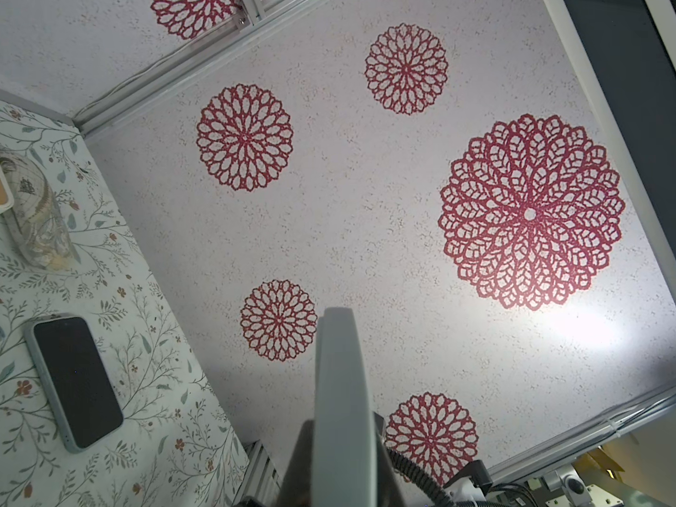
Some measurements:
Prompt: Distance of the phone from the lens (centimetres)? Tell me briefly.
Response: Depth: 38.6 centimeters.

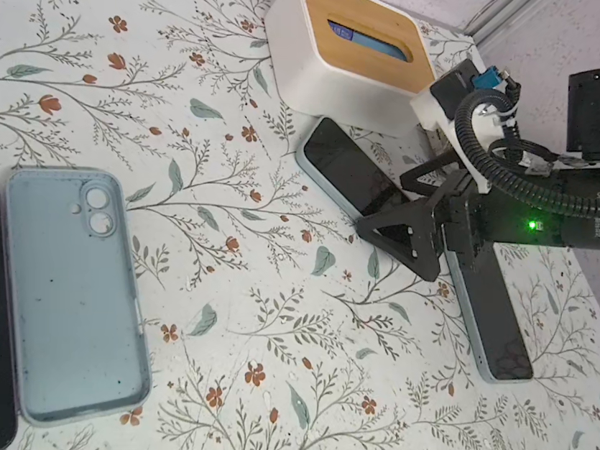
Prompt: Distance of the pale blue-grey phone case located at <75, 312> from the lens (centimetres)? Tell me briefly.
Response: Depth: 29.4 centimeters.

